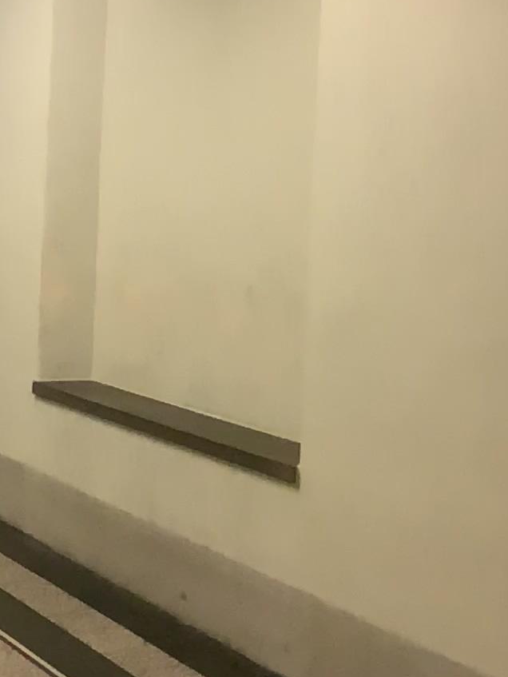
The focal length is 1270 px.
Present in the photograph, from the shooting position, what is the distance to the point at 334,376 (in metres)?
4.07

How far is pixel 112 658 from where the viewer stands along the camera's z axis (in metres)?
4.28

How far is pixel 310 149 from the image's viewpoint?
4259 mm

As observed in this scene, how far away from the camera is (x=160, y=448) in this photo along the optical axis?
16.1 feet

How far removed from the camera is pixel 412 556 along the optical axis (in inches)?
151

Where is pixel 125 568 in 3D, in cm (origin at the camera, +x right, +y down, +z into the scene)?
(-51, 90, 507)

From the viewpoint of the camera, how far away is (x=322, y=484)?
415cm

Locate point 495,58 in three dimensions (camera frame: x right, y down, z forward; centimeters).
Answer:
(67, -77, 349)

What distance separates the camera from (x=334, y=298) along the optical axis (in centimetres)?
405

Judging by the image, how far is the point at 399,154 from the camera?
381cm

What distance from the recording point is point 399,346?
151 inches
